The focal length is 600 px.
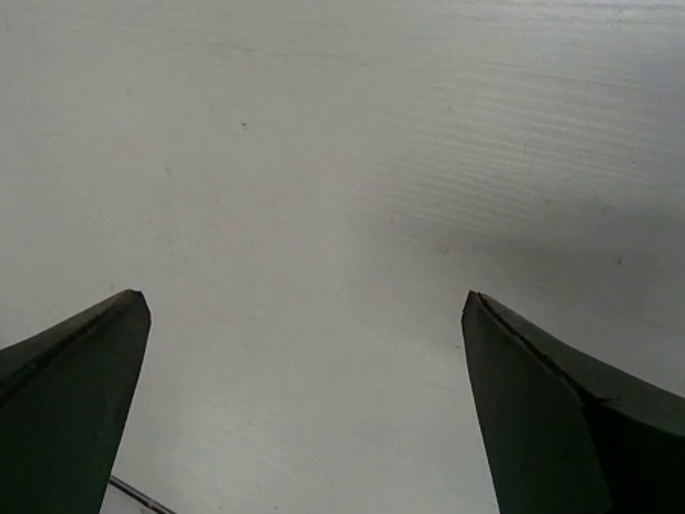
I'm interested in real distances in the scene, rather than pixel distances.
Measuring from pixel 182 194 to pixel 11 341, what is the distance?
0.989ft

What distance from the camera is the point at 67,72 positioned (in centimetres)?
38.1

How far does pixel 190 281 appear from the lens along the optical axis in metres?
0.39

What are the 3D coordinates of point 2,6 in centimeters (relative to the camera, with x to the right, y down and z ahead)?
(-23.2, -17.0, 39.1)

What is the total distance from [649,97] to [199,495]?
422 mm

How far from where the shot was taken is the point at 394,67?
0.27 m

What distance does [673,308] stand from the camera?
0.814 feet

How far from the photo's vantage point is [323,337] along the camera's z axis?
350mm

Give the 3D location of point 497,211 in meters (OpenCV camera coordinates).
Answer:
(0.070, -0.021, 0.271)

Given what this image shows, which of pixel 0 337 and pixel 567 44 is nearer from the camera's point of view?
pixel 567 44

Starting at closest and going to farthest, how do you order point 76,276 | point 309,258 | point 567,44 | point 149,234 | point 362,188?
1. point 567,44
2. point 362,188
3. point 309,258
4. point 149,234
5. point 76,276

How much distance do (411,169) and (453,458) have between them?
16.4cm

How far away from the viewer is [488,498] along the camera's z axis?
0.33m

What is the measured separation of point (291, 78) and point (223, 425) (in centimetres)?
25.5

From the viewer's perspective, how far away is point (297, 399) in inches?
14.97

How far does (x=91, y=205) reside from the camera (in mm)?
417

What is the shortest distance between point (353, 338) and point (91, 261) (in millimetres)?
223

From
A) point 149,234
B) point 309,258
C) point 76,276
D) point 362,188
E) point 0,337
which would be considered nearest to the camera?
point 362,188

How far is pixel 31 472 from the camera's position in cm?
9.3

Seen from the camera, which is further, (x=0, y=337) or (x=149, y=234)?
(x=0, y=337)

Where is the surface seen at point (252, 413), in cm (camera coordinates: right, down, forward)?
(-6.2, 10.6, 40.7)

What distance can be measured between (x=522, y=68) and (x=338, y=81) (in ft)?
0.29

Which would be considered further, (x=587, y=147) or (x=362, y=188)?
(x=362, y=188)
